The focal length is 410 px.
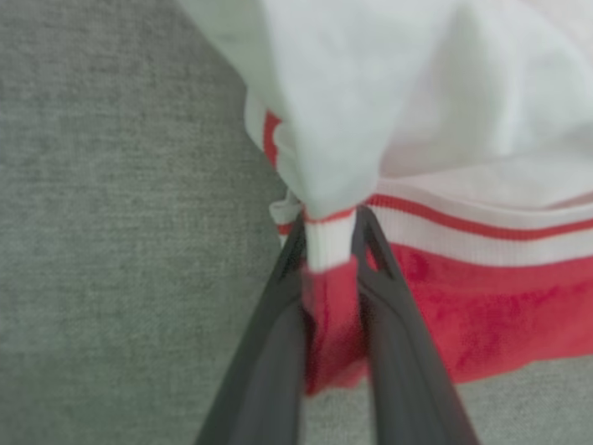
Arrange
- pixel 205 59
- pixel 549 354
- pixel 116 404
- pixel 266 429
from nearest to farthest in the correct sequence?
pixel 266 429
pixel 205 59
pixel 116 404
pixel 549 354

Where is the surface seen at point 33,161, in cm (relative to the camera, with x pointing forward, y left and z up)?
(8.0, 5.1, 1.2)

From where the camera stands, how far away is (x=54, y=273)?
0.09 m

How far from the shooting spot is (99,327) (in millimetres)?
94

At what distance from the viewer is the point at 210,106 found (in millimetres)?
83

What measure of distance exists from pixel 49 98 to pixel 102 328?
50mm

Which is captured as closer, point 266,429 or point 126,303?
point 266,429

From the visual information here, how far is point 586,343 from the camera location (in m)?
0.12

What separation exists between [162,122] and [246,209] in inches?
0.99

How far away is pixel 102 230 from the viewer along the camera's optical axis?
0.285ft

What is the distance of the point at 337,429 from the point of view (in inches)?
4.78

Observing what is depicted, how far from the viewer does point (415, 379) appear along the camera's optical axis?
2.50 inches

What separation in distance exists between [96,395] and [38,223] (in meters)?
0.04

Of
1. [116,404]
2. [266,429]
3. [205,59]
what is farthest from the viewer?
[116,404]

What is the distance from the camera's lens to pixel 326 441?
0.12 meters

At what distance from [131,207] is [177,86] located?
0.03 metres

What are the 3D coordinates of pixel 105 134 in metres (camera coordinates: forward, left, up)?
(0.081, 0.038, 0.018)

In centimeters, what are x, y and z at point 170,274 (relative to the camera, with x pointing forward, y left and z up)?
(9.3, 2.8, -1.1)

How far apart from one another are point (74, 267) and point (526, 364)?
126mm

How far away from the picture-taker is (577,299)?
0.375 ft

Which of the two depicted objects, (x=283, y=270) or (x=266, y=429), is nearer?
(x=266, y=429)

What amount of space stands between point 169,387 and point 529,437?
12.1 centimetres
